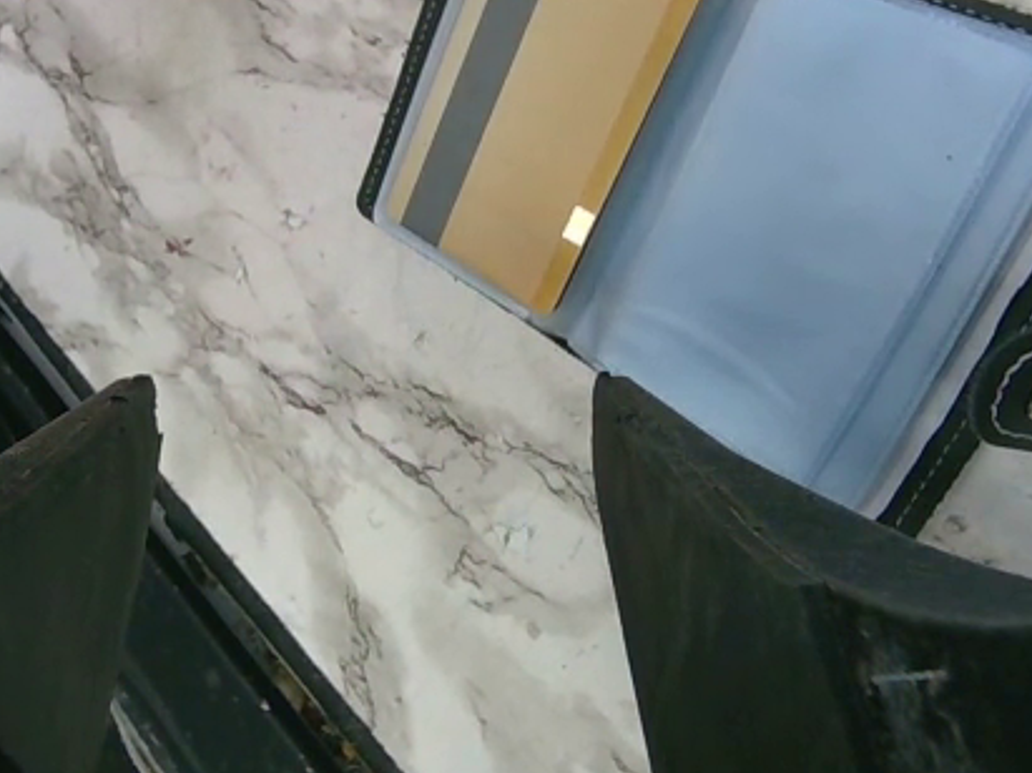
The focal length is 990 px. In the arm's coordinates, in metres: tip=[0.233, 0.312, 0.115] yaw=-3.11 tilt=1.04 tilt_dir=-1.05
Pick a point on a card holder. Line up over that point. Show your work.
Card holder: at (844, 151)
Going straight down, the gripper lands at: (644, 353)
Error right in the picture ~ 0.043 m
Error up in the picture ~ 0.041 m
Picture right, in the arm's axes = (cos(yaw), sin(yaw)) = (cos(-3.11), sin(-3.11)) = (-1.000, -0.032)
Picture up, in the arm's axes = (-sin(yaw), cos(yaw)) = (0.032, -1.000)
Move = error right * picture right + error up * picture up = 0.043 * (-1.000, -0.032) + 0.041 * (0.032, -1.000) = (-0.042, -0.042) m
Target = tip + move = (0.233, 0.312) + (-0.042, -0.042) = (0.191, 0.270) m
Distance to move = sqrt((-0.042)**2 + (-0.042)**2) = 0.059 m
Lined up before moving (within 0.02 m)? 0.059 >= 0.02, so no
